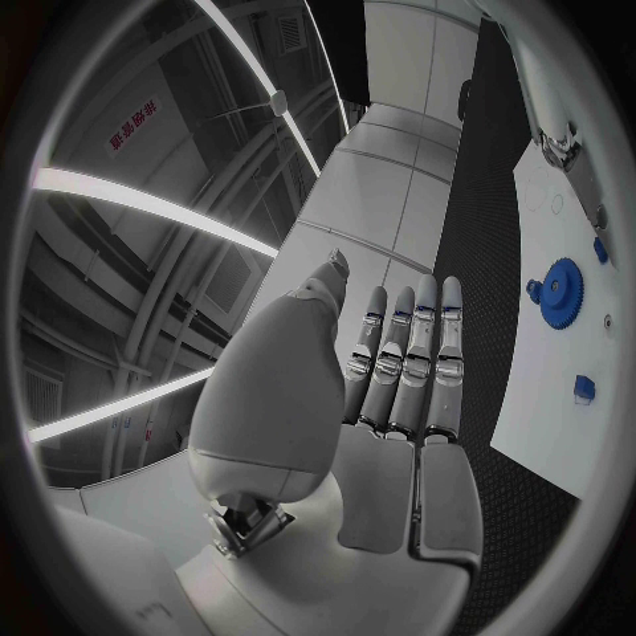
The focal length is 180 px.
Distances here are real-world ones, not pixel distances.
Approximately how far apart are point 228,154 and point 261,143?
0.508 m

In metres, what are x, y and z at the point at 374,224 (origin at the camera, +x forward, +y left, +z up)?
(1.330, -0.429, 0.610)

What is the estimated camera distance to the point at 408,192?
1357 millimetres

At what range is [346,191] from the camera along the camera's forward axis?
1.480m

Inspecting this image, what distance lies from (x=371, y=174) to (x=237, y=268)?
2.395 metres

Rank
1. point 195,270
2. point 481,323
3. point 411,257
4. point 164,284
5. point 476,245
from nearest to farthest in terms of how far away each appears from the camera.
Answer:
point 481,323
point 476,245
point 411,257
point 164,284
point 195,270

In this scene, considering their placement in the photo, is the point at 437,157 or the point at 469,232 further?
the point at 437,157

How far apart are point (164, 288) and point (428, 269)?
2639mm

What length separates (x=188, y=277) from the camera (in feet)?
6.745

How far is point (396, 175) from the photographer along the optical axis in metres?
1.443

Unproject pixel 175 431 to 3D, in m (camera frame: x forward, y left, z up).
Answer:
(2.526, 2.755, -1.695)

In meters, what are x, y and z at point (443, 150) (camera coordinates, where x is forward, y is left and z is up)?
(1.538, -1.494, 1.658)

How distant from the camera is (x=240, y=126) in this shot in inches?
76.23

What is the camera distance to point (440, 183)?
133.4cm

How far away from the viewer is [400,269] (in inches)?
46.74

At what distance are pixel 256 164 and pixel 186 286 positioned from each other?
172.1cm

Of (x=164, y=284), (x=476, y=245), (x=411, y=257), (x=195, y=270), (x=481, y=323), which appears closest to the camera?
(x=481, y=323)

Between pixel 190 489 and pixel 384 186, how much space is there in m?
2.400

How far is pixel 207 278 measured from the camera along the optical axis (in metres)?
2.010

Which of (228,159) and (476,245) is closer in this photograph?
(476,245)

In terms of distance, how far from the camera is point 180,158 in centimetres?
145.1

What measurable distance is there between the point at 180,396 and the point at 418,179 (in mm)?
4173

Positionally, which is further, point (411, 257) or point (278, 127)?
point (278, 127)
